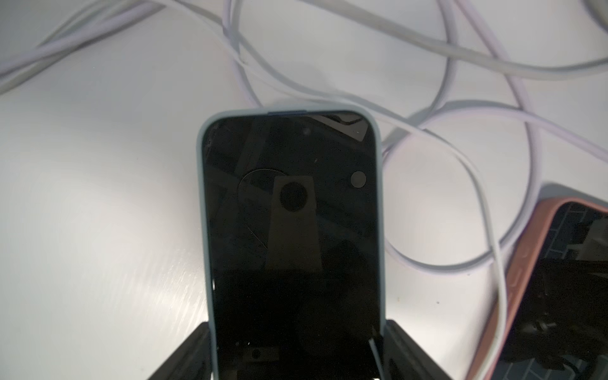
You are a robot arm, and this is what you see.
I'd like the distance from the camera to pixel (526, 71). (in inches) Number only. 4.8
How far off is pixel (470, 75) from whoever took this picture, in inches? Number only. 4.8
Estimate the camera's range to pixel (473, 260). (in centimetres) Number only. 12.5
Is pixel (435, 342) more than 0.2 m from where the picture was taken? no
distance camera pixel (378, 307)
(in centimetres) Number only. 8.2
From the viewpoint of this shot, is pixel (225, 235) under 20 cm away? yes
